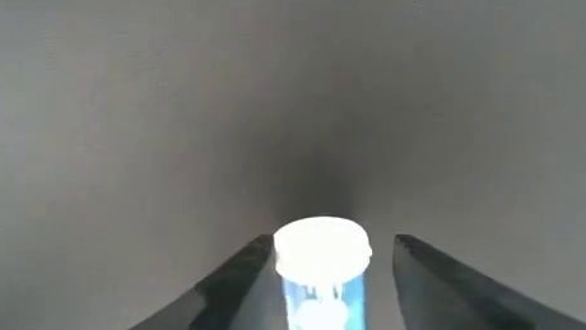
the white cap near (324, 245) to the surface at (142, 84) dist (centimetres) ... 7
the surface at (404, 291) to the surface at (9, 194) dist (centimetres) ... 12
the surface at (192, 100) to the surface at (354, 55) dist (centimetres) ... 5
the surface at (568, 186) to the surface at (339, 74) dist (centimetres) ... 8
